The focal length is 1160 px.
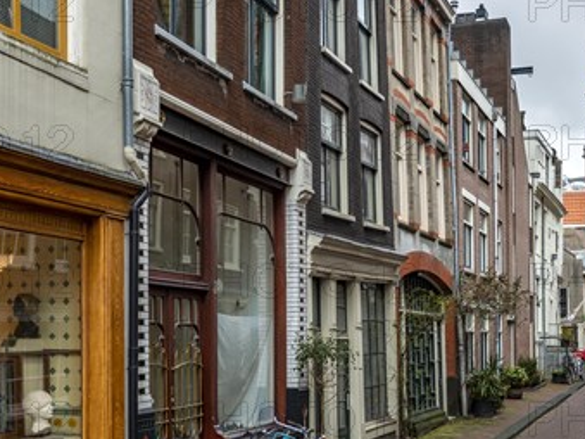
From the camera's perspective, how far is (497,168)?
34020 mm

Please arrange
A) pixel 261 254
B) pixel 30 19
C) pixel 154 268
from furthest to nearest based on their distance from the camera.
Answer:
1. pixel 261 254
2. pixel 154 268
3. pixel 30 19

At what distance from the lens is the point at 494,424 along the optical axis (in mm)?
25007

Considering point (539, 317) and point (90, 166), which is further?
point (539, 317)

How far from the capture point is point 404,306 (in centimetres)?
2175

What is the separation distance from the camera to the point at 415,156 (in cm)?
2325

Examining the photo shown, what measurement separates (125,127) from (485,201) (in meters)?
22.5

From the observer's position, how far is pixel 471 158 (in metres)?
29.9

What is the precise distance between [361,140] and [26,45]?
1079 centimetres

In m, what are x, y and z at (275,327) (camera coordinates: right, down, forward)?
(-0.21, 1.33, 14.45)

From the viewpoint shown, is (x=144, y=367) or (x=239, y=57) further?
(x=239, y=57)

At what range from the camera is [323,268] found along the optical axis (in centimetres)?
1612

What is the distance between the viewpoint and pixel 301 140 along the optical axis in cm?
1518

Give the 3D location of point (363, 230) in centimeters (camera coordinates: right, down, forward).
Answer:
(114, 18, 1863)

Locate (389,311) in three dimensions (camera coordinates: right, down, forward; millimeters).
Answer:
(1690, 1614, 20315)

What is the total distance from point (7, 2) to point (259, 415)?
663 cm

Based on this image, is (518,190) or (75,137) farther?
(518,190)

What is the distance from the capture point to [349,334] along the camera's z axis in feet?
59.3

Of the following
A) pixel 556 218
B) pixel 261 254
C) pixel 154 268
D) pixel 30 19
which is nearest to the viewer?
pixel 30 19

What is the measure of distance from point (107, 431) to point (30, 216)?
198cm

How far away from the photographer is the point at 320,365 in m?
15.0

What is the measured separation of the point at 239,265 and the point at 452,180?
14067mm

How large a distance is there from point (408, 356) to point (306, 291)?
7.06 metres
